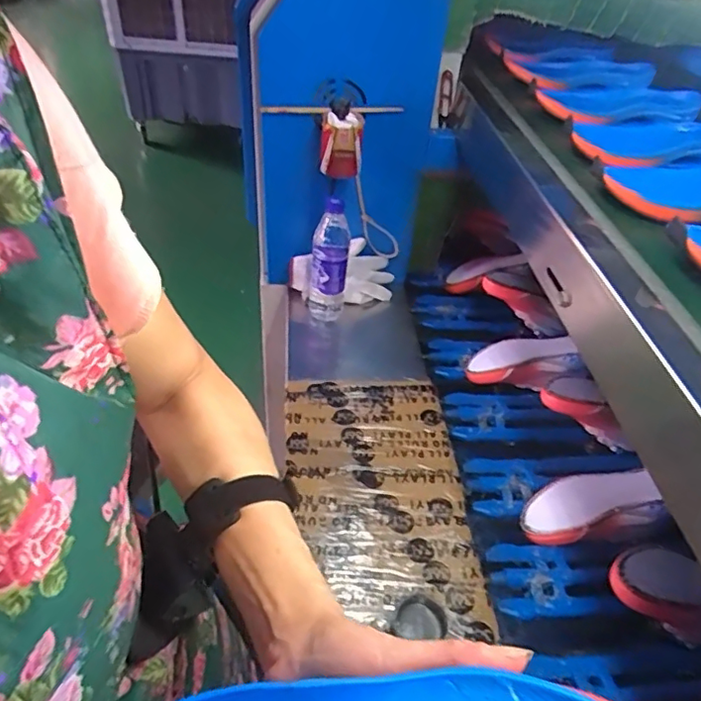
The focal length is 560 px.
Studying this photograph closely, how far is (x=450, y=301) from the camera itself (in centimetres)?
113.5

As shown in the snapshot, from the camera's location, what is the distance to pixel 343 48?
935 millimetres

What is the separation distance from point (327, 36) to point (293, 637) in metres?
0.928

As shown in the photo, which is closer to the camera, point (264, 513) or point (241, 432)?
point (264, 513)

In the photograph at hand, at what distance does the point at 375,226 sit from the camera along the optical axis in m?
1.020

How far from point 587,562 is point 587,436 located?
0.735 ft

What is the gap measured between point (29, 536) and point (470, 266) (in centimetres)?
107.1

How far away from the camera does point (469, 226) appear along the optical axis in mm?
1250

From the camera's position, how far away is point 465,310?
1.128 metres

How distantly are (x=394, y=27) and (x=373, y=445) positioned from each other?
0.630m

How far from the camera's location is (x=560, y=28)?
2.931 ft

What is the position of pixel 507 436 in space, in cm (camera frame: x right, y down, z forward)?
(25.2, 13.8, 90.4)

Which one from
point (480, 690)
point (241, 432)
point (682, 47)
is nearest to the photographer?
point (480, 690)

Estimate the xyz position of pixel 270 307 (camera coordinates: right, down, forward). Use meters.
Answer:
(-0.159, -0.086, 1.118)

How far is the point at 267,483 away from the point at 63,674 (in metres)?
0.171

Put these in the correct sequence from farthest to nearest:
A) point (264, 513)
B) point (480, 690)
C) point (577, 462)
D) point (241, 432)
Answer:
point (577, 462), point (241, 432), point (264, 513), point (480, 690)

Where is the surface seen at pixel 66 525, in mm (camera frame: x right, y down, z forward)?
(-103, 64, 205)

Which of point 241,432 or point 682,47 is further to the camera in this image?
point 682,47

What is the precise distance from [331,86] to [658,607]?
2.733 ft

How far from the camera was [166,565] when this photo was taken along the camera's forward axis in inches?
14.55

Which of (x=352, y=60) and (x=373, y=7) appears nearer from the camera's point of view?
(x=373, y=7)

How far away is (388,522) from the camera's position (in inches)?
28.65

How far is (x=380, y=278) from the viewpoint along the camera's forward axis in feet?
3.509
